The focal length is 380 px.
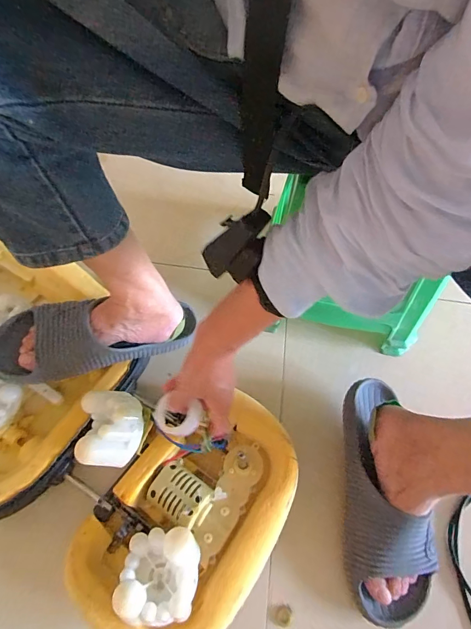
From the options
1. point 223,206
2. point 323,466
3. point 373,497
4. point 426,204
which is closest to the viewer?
point 426,204

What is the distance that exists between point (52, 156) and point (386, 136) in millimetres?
256

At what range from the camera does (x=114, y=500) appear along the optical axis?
510mm

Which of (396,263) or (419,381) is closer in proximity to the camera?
(396,263)

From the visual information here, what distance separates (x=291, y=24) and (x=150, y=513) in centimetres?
52.5

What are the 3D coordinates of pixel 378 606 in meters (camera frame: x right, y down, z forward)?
(0.172, 0.348, 0.469)

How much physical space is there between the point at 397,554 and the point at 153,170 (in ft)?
2.529

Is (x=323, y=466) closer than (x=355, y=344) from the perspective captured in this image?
Yes

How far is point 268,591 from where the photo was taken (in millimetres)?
494

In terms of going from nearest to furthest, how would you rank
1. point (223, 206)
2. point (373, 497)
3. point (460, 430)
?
point (460, 430), point (373, 497), point (223, 206)

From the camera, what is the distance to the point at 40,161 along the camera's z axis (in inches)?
11.69

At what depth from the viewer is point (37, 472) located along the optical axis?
488 millimetres

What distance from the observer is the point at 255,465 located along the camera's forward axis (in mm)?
496

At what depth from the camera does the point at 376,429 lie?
483mm

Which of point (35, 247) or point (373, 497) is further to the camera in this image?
point (373, 497)

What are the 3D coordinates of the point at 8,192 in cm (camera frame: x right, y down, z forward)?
(-18.9, -10.2, 31.1)

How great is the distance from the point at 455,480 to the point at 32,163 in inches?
18.93

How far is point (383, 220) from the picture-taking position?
23.4 cm

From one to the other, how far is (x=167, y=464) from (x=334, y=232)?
1.242ft

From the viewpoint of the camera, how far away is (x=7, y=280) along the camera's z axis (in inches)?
27.52

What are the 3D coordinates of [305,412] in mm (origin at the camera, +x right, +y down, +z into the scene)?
(112, 156, 610)

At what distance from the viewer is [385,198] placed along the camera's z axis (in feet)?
0.764

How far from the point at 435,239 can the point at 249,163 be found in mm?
191
